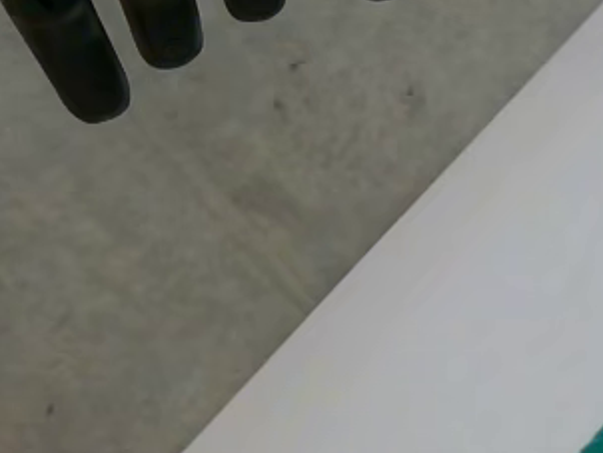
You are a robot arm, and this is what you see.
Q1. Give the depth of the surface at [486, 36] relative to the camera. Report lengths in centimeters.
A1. 79.4 centimeters.

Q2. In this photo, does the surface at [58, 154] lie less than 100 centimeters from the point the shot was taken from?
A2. Yes.

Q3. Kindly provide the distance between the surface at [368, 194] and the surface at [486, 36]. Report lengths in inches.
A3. 8.4 inches.

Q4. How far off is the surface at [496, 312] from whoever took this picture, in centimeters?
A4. 44.3 centimeters.

